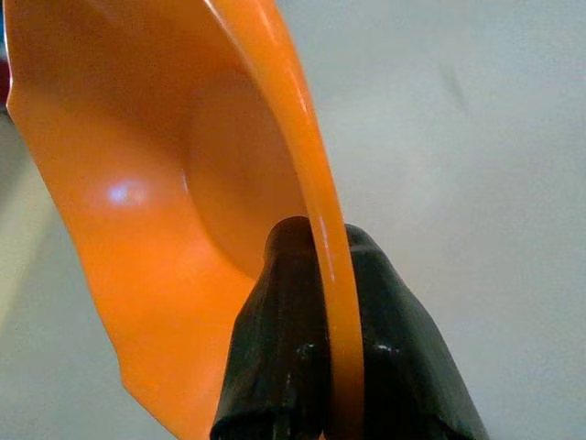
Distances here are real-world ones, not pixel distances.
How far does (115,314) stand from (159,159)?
0.268 ft

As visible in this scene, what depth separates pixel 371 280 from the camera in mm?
63

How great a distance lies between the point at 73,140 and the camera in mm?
178

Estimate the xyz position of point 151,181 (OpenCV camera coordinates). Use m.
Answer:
(-0.070, -0.017, 0.187)

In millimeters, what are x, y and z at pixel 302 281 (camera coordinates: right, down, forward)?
(2, 11, 64)

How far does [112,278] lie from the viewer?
0.625ft

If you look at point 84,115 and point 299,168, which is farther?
point 84,115

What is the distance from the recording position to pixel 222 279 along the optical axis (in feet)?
0.58

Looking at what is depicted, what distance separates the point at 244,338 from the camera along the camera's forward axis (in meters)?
0.06

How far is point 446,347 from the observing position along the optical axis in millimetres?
64

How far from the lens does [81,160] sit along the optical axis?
18.2 centimetres

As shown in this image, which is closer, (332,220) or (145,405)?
(332,220)

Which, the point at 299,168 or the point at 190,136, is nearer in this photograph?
the point at 299,168

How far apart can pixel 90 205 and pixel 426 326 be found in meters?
0.18

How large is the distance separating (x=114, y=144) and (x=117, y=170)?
0.01m

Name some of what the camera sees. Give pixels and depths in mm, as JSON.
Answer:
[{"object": "orange bowl", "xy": [155, 201], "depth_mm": 189}]

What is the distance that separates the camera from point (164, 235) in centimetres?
19.0
